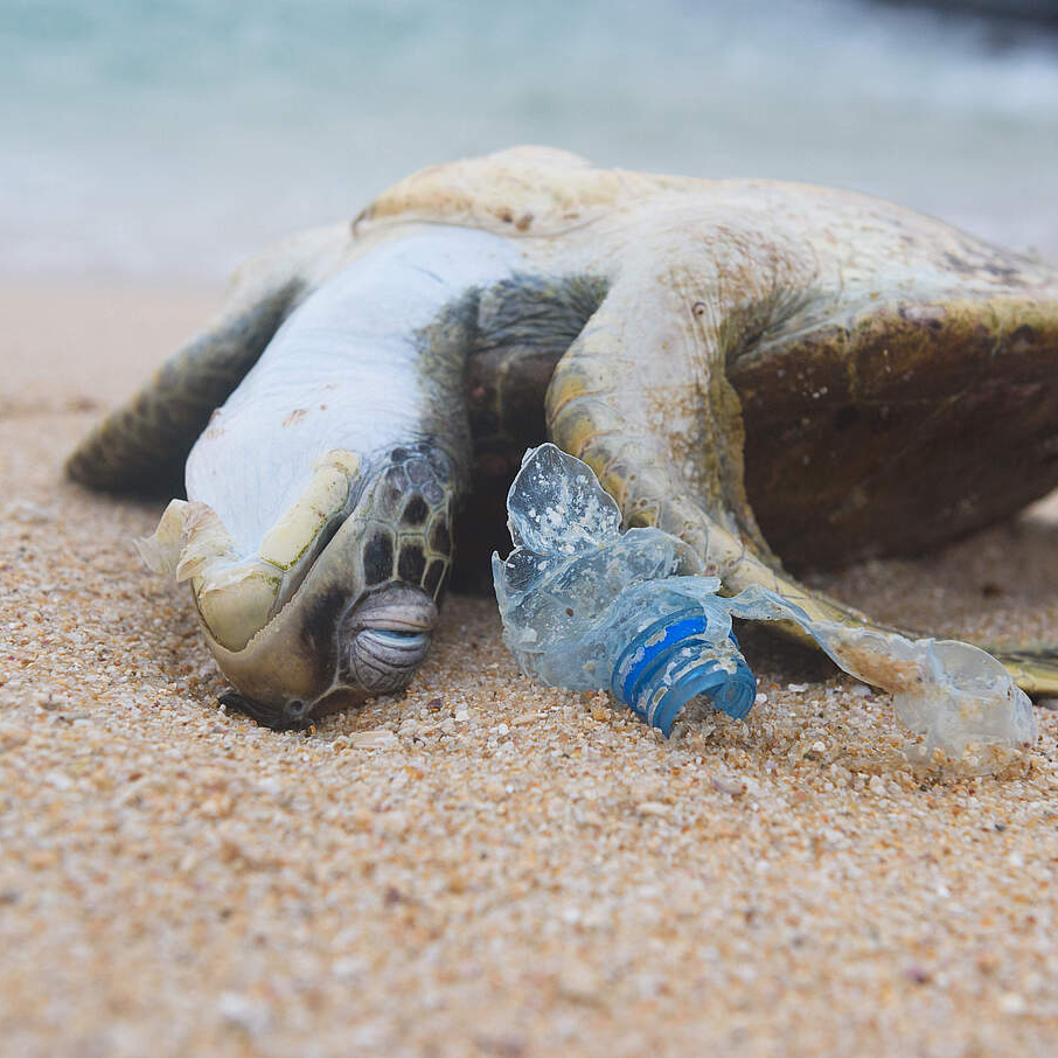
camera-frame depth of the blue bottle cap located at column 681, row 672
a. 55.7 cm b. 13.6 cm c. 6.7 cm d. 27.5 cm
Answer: d.
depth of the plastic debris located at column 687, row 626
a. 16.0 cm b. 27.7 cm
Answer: b.
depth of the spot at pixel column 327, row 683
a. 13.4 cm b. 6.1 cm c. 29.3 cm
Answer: c.
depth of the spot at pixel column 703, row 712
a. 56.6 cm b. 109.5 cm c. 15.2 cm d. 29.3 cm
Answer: d.
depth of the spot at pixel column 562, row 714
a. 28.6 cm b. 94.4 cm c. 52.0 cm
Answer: a.
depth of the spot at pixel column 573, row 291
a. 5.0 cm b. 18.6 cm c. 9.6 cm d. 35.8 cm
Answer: d.
